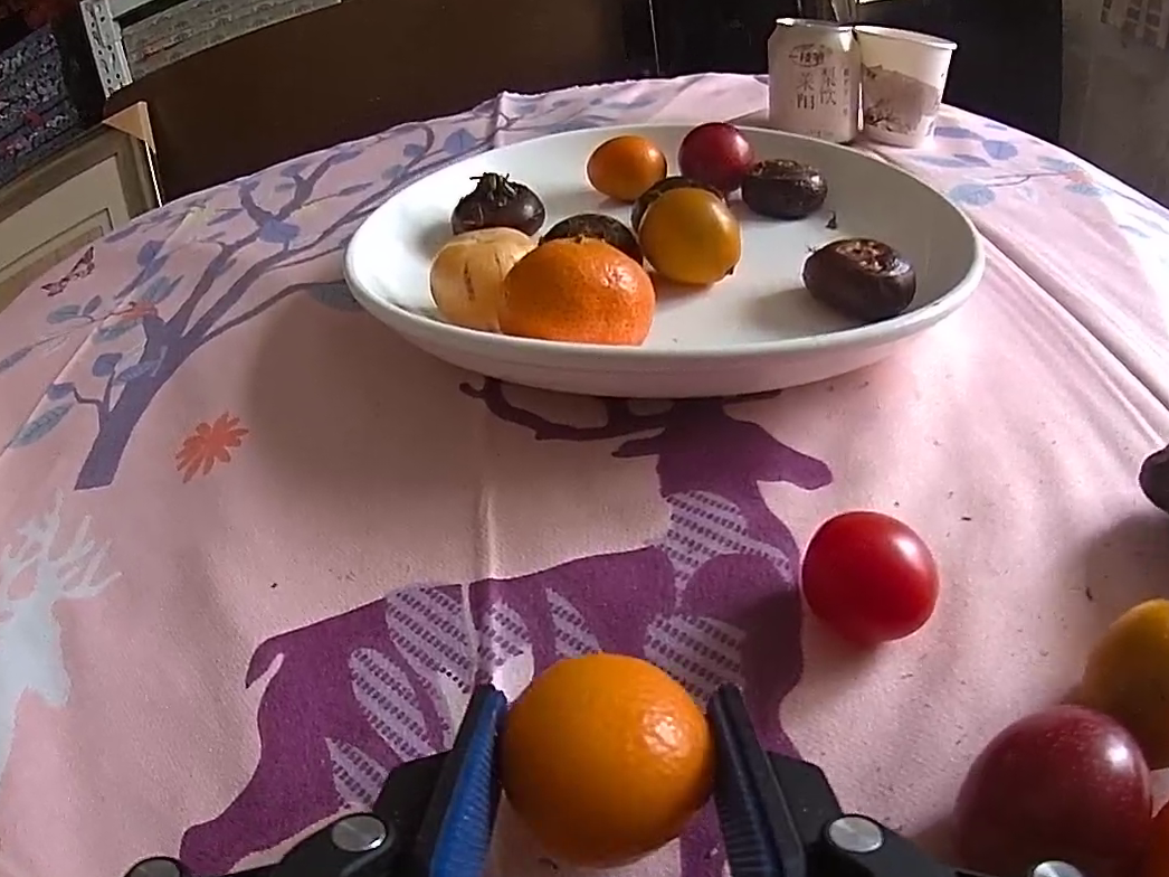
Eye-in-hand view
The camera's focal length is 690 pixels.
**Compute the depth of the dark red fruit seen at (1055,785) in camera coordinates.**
The dark red fruit seen at (1055,785) sits 87 mm from the camera.

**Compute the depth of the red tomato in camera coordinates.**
The red tomato sits 138 mm from the camera.

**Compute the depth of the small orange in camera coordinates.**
The small orange sits 98 mm from the camera.

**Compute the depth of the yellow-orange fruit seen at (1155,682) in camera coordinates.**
The yellow-orange fruit seen at (1155,682) sits 102 mm from the camera.

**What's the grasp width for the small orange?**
From the image, the width of the small orange is estimated at 34 mm.

